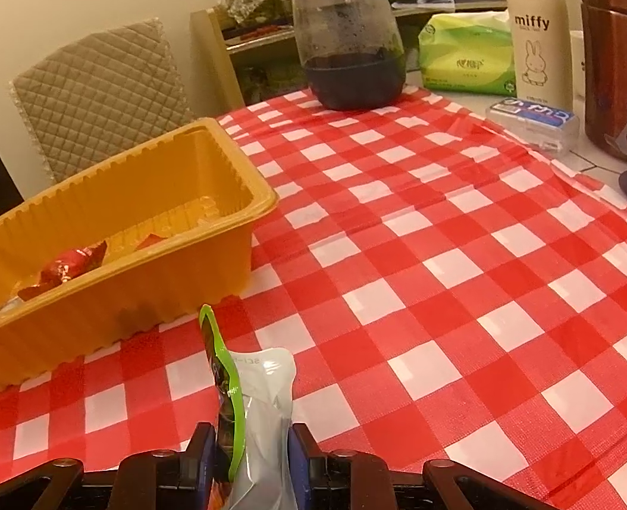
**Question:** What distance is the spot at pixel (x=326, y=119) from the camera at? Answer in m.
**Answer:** 0.516 m.

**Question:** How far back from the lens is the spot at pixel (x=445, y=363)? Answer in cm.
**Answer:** 21.1 cm.

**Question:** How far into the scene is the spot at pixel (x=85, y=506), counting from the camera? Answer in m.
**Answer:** 0.074 m.

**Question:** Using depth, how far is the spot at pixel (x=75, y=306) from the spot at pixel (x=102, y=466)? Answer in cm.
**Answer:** 9.2 cm.

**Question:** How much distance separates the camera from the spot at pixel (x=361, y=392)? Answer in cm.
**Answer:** 20.6 cm.

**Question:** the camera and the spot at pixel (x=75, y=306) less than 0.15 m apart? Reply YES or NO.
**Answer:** NO.

